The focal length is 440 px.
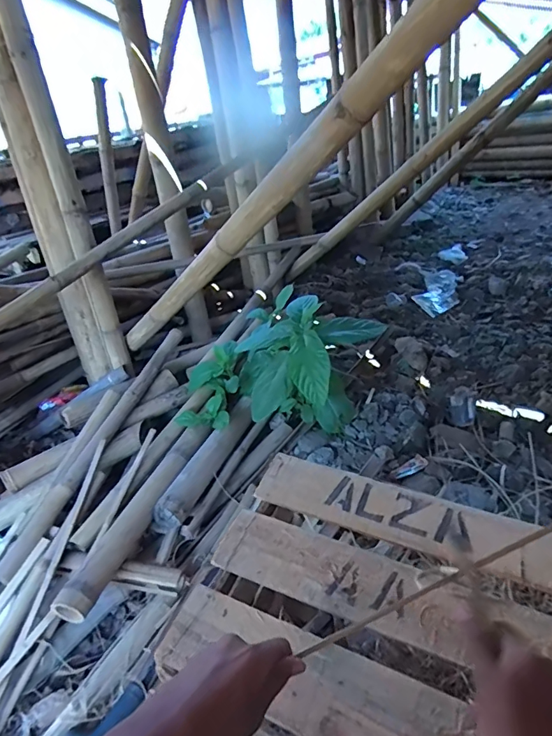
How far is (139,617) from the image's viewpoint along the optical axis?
3.004ft

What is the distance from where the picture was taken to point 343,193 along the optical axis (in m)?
2.663

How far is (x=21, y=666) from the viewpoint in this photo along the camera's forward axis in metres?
0.839

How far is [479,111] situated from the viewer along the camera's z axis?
1.362 m

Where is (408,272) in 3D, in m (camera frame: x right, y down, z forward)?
(0.664, -0.481, 2.208)

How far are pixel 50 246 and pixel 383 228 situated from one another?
6.247 feet

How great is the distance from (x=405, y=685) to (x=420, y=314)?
1620mm

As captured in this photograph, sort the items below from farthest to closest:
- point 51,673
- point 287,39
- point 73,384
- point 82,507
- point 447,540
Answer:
point 287,39
point 73,384
point 82,507
point 51,673
point 447,540

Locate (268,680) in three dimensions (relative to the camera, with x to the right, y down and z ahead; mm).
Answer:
(-6, 237, 333)

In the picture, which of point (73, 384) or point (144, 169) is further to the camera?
point (144, 169)

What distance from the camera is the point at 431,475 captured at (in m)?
1.182

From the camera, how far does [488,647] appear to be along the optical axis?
35.8 cm

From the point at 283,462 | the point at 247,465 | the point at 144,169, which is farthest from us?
the point at 144,169

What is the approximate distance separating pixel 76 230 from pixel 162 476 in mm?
743

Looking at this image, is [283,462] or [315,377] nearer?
[283,462]

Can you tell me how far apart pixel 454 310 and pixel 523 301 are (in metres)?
0.300

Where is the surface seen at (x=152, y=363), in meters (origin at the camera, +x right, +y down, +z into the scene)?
(-0.398, -0.013, 1.420)

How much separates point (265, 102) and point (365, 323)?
1455mm

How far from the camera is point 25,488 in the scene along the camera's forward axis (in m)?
1.146

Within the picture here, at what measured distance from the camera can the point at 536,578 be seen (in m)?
0.541

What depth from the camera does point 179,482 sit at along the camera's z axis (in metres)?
1.059

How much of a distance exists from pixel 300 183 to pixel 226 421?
68.8 centimetres

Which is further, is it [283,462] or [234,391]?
[234,391]
